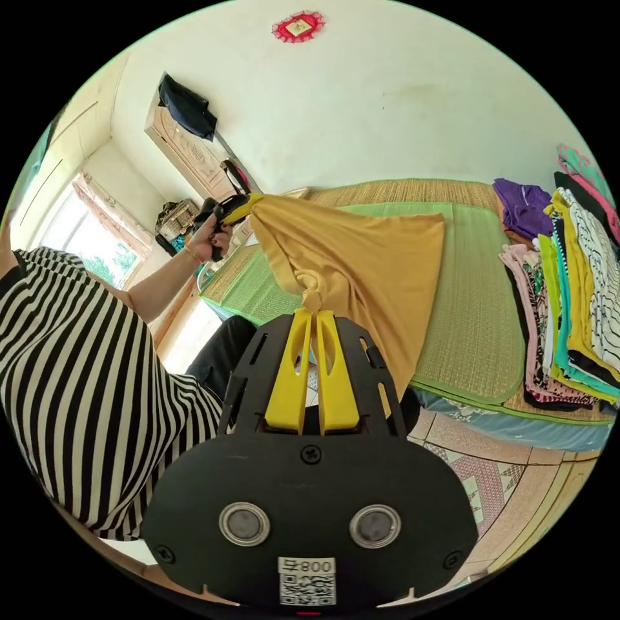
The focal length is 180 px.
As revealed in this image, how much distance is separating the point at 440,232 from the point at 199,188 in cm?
246.7

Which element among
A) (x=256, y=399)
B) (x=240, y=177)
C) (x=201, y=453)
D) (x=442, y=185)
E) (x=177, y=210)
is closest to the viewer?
(x=201, y=453)

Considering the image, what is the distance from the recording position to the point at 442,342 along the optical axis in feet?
1.20

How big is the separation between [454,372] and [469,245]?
1.395ft

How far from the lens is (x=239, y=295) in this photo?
862mm

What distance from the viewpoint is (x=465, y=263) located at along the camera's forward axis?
42.1 centimetres

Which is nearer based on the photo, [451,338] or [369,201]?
[451,338]

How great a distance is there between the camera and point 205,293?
105.6 centimetres

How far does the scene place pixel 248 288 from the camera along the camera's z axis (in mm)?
855

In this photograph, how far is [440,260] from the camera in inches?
17.76

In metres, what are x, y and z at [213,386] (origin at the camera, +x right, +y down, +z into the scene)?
(-0.306, 0.224, 0.488)

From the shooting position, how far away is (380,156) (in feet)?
2.33

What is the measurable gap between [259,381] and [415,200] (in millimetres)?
930

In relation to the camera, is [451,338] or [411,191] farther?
[411,191]

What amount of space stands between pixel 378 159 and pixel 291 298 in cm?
89.5

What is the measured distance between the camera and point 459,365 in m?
0.32

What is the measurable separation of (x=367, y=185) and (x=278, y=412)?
1165 millimetres

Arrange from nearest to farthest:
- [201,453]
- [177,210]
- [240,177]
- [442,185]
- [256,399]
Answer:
[201,453], [256,399], [442,185], [240,177], [177,210]

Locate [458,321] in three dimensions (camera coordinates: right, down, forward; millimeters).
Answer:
(367, 18, 368)

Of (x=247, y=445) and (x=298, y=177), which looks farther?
(x=298, y=177)

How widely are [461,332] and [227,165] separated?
179.9 cm

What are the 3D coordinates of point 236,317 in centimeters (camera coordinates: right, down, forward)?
(-31.3, 1.3, 71.3)

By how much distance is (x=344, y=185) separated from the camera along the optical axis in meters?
0.98
